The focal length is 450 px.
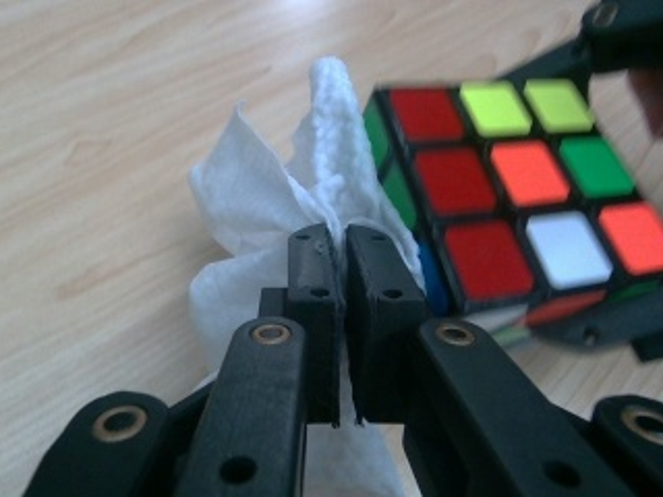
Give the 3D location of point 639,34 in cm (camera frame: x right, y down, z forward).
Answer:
(7.5, -5.3, 11.7)

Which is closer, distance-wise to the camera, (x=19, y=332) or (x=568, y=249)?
(x=568, y=249)

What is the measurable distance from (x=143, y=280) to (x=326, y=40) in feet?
0.568

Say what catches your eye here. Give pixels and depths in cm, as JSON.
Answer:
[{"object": "crumpled white wipe", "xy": [270, 218], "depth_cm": 10.4}]

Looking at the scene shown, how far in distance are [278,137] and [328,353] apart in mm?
155

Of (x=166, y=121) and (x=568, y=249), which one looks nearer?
(x=568, y=249)

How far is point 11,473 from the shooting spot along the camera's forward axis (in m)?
0.123

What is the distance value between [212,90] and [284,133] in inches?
1.79

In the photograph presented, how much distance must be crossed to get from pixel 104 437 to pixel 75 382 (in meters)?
0.109

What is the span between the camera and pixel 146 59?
224mm

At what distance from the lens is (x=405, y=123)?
0.099 meters

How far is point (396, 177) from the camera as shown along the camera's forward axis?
100 millimetres

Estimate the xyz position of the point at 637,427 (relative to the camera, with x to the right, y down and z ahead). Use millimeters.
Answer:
(34, 20, 52)

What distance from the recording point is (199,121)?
0.680 ft

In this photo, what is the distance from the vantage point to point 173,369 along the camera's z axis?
5.75 inches

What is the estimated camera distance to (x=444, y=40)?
27.2 centimetres

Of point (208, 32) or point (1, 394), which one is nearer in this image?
point (1, 394)

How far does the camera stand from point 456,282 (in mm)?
84
